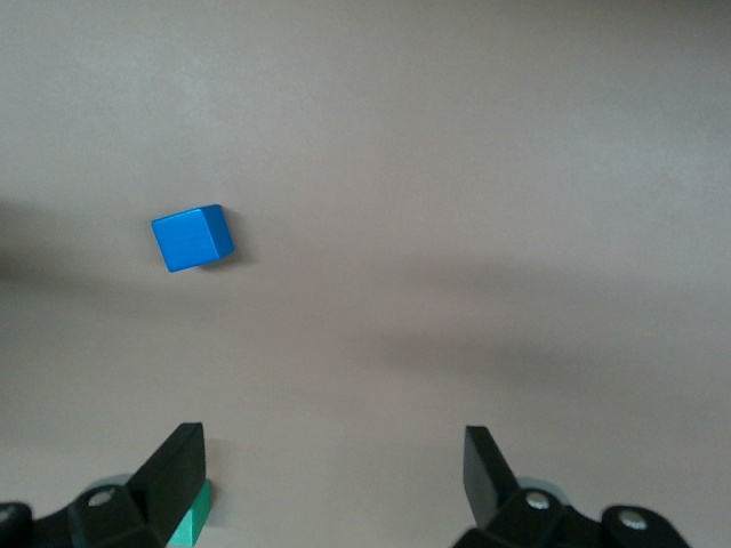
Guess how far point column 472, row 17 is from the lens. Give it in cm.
approximately 40.1 centimeters

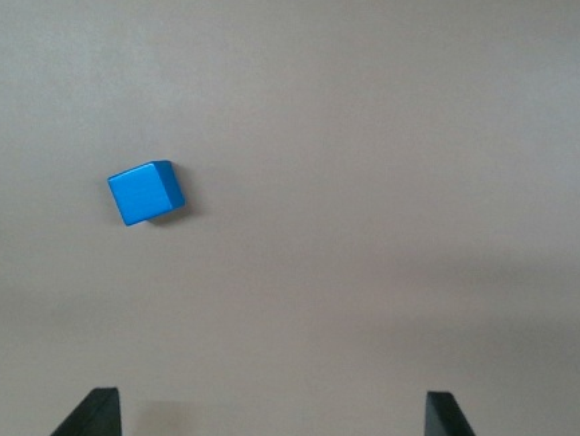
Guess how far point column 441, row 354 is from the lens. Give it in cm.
approximately 55.5 centimeters

